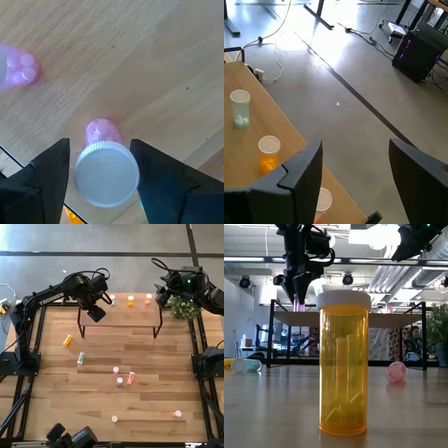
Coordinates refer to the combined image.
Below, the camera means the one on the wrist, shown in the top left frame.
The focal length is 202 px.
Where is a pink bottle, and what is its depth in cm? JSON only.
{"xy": [104, 168], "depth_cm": 7.8}
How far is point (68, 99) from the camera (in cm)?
13.7
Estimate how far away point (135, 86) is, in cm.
13.3
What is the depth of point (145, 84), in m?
0.133
